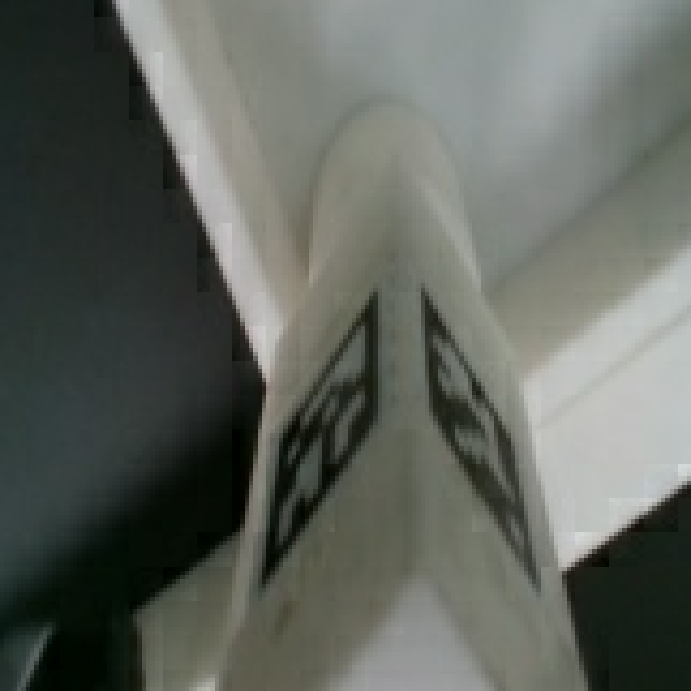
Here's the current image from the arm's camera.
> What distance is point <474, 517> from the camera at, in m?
Around 0.069 m.
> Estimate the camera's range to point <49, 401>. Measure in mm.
Around 165 mm.
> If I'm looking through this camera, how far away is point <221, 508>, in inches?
Around 6.8 in.
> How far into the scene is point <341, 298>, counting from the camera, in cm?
Around 8.6 cm.
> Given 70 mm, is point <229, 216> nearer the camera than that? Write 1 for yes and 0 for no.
0
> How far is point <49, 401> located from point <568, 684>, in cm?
Around 13.3 cm.
